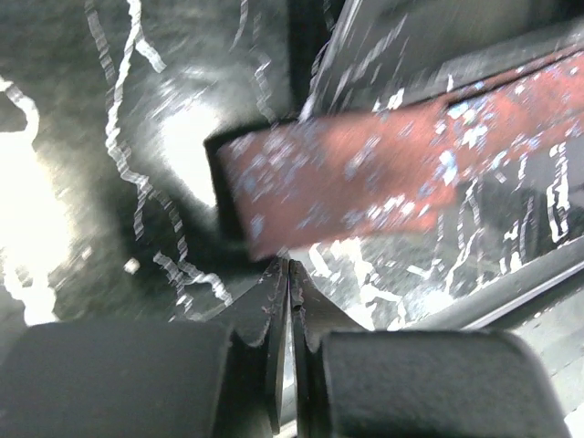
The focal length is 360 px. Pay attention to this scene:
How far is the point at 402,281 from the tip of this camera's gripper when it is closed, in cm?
7.1

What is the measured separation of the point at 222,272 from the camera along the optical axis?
14.3 centimetres

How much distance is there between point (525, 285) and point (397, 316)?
115 mm

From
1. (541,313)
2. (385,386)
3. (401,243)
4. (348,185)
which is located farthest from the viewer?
(541,313)

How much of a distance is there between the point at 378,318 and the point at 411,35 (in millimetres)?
134

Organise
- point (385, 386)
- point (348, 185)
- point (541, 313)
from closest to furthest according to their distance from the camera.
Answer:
point (385, 386)
point (348, 185)
point (541, 313)

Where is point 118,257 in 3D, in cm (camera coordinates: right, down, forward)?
(-6.2, 1.2, 12.5)

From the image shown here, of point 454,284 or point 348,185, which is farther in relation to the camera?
point 454,284

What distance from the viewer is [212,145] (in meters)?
0.130

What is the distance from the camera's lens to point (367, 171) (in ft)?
0.339

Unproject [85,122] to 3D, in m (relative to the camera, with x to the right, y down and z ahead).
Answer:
(-0.066, -0.032, 0.112)

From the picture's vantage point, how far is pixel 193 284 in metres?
0.139

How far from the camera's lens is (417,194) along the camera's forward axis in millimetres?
106

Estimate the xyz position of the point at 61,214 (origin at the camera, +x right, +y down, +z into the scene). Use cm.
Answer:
(-7.5, -0.2, 11.4)

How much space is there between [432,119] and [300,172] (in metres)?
0.045

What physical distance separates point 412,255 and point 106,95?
154mm

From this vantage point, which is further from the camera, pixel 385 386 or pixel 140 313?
pixel 140 313

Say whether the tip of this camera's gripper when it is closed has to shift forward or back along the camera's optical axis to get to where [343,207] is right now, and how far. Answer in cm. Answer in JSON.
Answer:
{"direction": "back", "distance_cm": 4.7}

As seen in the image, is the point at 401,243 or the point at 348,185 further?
the point at 401,243

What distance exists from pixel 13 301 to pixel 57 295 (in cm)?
1.2

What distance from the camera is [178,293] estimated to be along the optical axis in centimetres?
13.7

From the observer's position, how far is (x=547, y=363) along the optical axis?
0.105 ft

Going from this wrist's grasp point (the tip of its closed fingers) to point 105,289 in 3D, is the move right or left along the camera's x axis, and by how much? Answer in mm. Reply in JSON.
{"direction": "left", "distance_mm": 65}

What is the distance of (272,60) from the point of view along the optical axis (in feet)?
0.434

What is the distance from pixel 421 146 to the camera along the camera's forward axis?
0.108 m

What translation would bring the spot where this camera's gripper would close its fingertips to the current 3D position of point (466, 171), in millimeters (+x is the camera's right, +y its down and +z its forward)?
(90, -45, 31)

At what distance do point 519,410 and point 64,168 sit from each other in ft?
0.419
